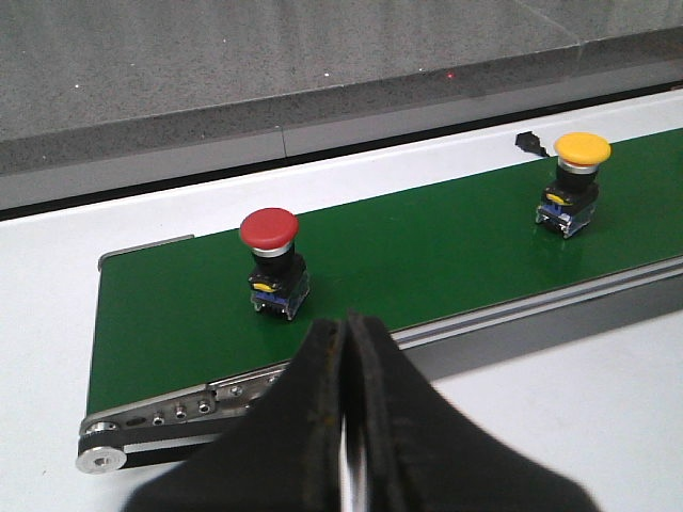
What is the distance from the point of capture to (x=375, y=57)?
2.079 feet

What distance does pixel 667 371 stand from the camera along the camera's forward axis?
0.396m

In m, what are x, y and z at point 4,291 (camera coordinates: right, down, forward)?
(-0.326, 0.058, 0.510)

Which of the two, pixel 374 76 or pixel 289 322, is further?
pixel 374 76

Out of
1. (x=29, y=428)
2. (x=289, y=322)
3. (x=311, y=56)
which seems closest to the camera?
(x=289, y=322)

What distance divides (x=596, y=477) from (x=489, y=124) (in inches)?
18.03

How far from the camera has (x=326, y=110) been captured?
60.6 cm

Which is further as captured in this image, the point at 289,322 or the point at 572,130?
the point at 572,130

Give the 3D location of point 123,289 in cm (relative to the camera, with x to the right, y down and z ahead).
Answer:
(-16.9, 4.4, 40.5)

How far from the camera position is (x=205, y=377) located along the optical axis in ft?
1.117

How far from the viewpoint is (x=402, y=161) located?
0.632 m

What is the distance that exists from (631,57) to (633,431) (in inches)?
19.40

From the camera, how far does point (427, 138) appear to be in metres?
0.674

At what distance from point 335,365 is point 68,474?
14.28 inches

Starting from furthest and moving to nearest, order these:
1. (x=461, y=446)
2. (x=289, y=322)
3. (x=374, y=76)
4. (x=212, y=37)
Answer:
(x=212, y=37)
(x=374, y=76)
(x=289, y=322)
(x=461, y=446)

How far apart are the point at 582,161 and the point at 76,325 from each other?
43.9 cm

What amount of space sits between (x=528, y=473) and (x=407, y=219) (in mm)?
388

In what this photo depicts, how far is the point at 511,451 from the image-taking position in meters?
0.067

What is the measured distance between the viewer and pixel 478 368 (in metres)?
0.409

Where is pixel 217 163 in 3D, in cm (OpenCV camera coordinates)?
(-14.9, -8.1, 62.3)

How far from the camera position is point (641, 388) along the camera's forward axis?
387 mm

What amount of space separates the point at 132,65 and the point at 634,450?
653mm

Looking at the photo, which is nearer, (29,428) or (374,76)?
(29,428)
